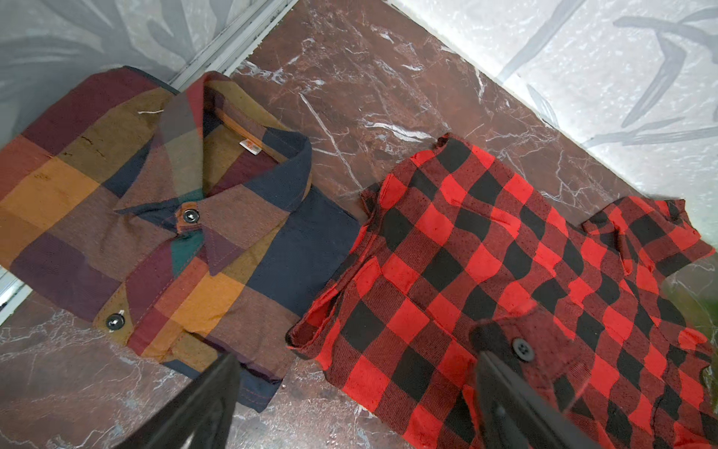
Between pixel (499, 238) and the folded plaid shirt seen at (155, 217), the nearer to the camera turns out to be the folded plaid shirt seen at (155, 217).
Between pixel (399, 313) and pixel (336, 322), the nearer to the camera turns out to be pixel (336, 322).
Along the camera's viewing axis, pixel (394, 235) is 30 cm out.
The distance from the camera to pixel (184, 276) is 22 cm.
The depth of pixel (246, 197) is 24 cm.
As the crow flies, the folded plaid shirt seen at (155, 217) to pixel (499, 238) is 37 cm.
